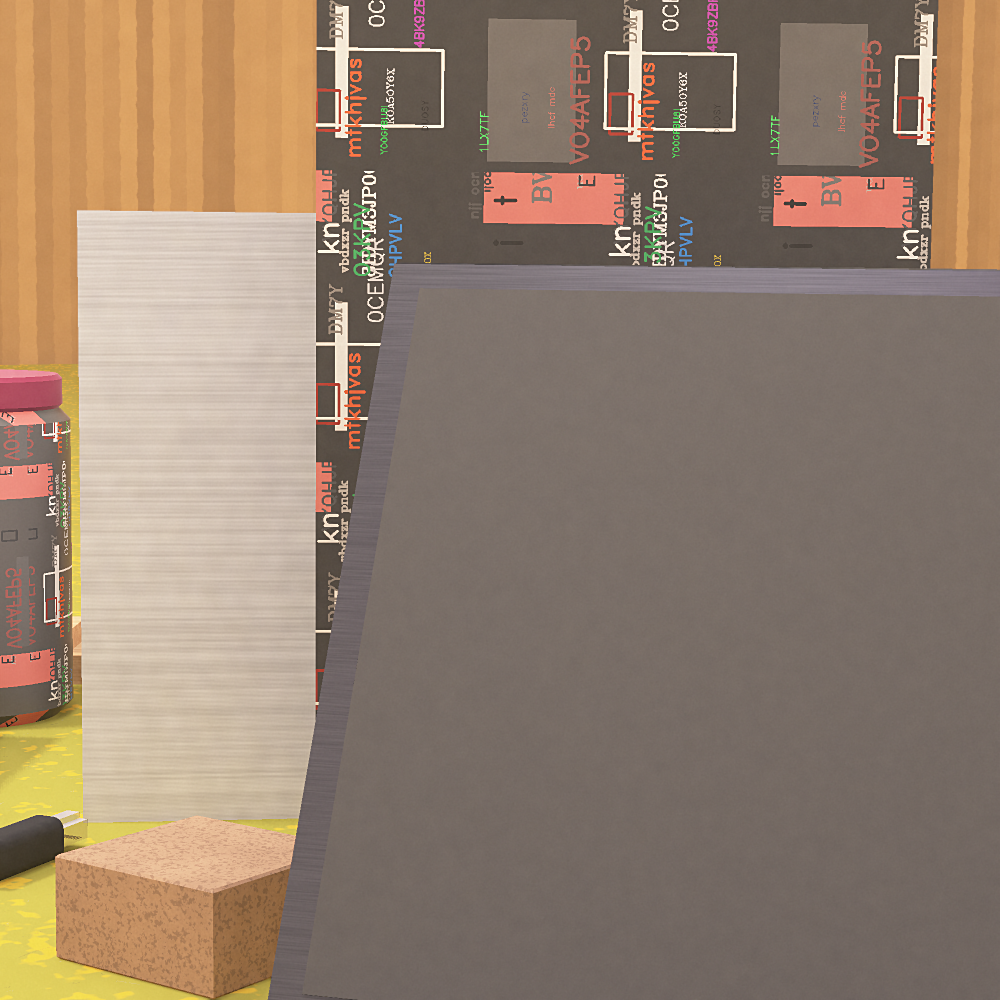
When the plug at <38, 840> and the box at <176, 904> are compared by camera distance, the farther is the plug.
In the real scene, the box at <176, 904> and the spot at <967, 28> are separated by 472.1 cm, point to point.
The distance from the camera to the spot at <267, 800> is 83.2 cm.
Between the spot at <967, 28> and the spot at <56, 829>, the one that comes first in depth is the spot at <56, 829>.
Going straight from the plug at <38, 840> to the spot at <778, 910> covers 30.3 cm.
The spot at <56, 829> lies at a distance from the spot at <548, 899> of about 25.8 cm.
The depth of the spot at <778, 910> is 55.4 cm.
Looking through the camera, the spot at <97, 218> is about 80.2 cm away.
